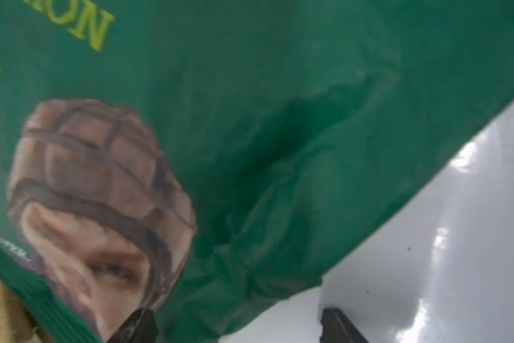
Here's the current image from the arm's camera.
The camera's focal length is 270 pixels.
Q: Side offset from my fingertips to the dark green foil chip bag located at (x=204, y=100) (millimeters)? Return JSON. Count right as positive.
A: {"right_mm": -10}
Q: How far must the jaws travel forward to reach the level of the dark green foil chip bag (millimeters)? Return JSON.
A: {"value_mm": 13}
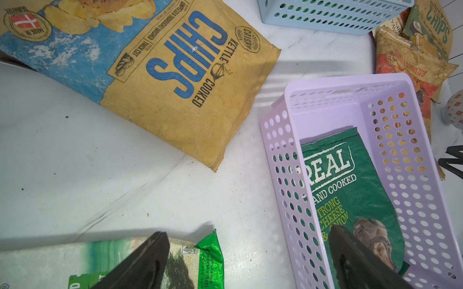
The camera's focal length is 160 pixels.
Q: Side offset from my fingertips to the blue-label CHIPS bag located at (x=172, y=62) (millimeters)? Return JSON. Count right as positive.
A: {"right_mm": -77}
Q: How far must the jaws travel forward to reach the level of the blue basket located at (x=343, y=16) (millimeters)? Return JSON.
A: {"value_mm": 284}
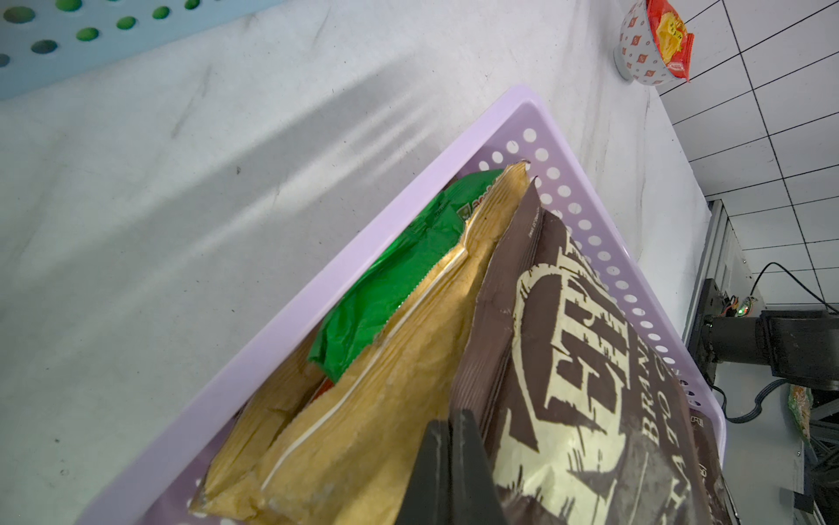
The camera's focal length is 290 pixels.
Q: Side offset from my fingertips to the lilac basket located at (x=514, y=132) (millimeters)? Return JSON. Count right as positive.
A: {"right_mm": 53}
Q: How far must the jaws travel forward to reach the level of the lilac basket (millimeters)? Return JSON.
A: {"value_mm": 151}
